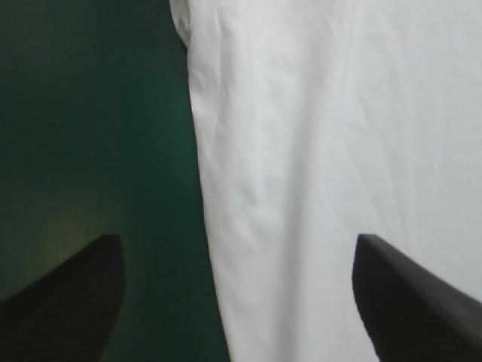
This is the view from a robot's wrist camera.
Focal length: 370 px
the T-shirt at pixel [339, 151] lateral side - right
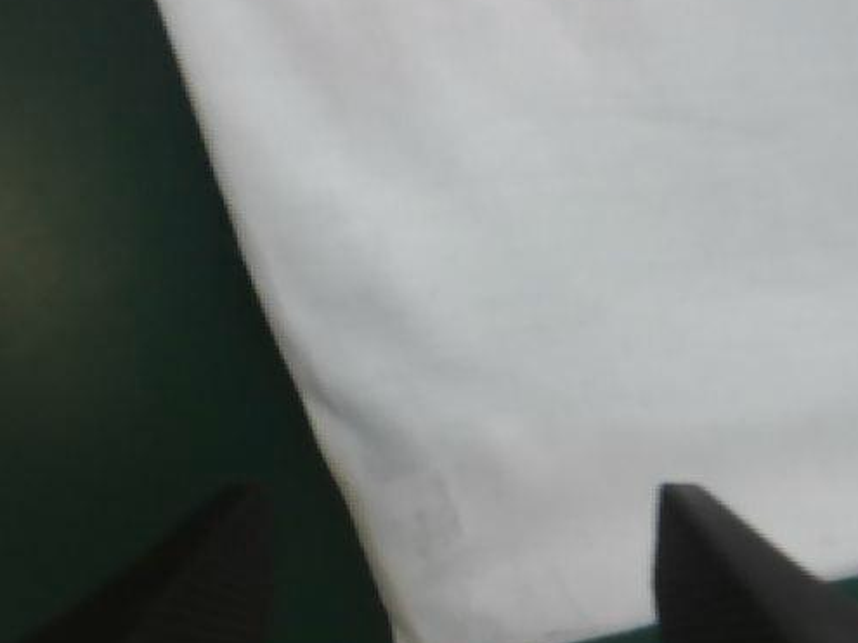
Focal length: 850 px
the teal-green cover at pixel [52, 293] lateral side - left
